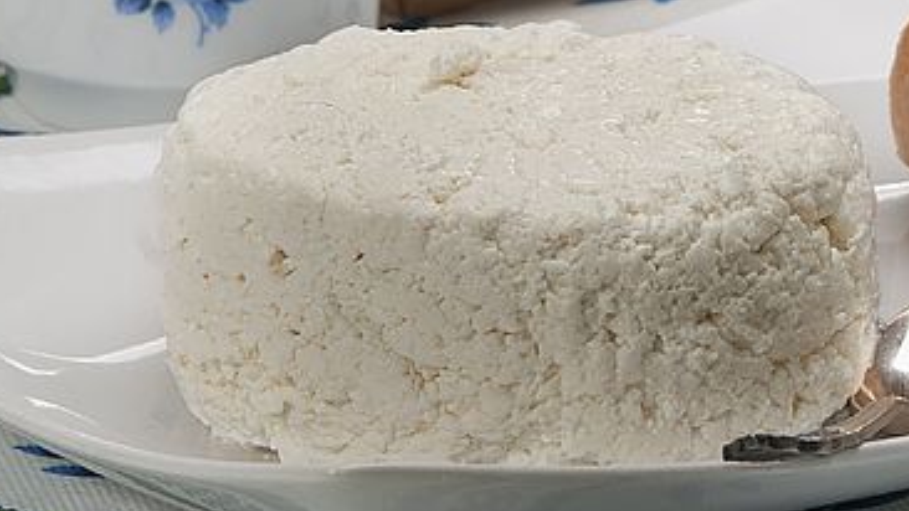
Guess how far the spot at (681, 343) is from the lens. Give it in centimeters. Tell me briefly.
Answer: Estimated at 66.4cm.
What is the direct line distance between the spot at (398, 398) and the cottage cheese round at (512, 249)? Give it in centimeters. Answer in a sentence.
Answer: That's roughly 3.0cm.
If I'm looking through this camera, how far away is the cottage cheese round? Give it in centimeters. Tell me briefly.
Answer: 65.4cm from the camera.
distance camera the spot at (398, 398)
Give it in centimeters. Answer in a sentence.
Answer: Its depth is about 66.4cm.
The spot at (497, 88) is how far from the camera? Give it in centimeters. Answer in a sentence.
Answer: The spot at (497, 88) sits about 68.8cm away.
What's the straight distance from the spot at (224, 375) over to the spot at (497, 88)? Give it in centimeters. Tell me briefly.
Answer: Looks like 5.8cm.
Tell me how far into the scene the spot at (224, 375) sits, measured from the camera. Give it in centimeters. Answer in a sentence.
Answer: The depth is 67.6cm.
